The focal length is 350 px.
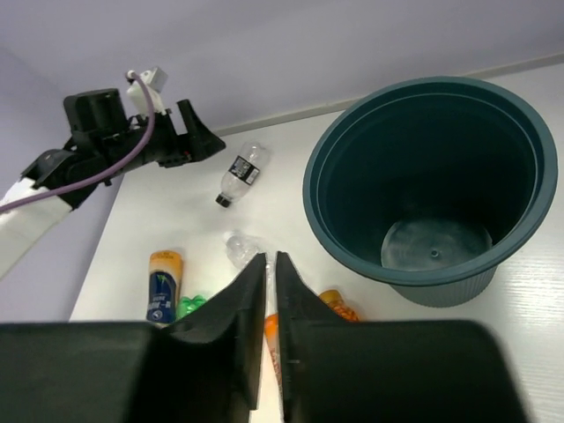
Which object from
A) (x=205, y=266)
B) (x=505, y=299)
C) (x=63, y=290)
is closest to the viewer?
(x=505, y=299)

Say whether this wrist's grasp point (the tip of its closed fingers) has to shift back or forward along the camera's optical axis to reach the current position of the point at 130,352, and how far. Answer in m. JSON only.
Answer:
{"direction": "back", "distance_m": 0.117}

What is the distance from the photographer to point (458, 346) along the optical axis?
0.107ft

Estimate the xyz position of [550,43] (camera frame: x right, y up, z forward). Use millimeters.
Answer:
(447, 286, 578)

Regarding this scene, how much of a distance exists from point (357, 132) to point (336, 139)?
0.098 feet

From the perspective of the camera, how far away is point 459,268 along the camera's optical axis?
27.0 centimetres

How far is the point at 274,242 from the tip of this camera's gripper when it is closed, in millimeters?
519

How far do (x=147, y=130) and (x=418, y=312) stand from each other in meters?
0.469

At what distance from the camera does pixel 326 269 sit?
59.5 centimetres

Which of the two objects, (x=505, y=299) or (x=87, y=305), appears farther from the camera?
(x=87, y=305)

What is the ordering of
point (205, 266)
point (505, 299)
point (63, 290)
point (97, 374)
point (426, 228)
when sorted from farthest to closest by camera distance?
point (63, 290), point (205, 266), point (426, 228), point (505, 299), point (97, 374)

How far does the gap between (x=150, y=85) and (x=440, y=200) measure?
0.469 m

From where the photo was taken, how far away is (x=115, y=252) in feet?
2.836

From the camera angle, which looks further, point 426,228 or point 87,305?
point 87,305

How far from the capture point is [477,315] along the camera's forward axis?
0.464 meters

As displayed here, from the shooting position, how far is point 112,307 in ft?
2.570

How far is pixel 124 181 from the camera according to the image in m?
0.991

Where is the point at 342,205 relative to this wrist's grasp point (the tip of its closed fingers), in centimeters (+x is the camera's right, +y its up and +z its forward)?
(7.8, 3.0, 28.2)

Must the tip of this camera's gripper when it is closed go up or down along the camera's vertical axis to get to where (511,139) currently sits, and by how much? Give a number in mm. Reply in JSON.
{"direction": "up", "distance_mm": 91}

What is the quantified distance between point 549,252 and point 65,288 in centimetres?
98.6

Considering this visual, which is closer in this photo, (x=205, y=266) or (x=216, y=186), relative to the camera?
(x=205, y=266)

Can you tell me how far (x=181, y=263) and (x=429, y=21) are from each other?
2.110ft

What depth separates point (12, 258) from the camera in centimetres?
41.1

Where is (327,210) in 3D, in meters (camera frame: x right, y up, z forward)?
(0.049, 0.004, 0.392)

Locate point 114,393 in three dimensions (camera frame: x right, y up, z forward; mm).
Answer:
(-15, -16, 30)

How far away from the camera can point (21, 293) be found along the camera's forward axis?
2.519 feet

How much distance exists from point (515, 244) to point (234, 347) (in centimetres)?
28.1
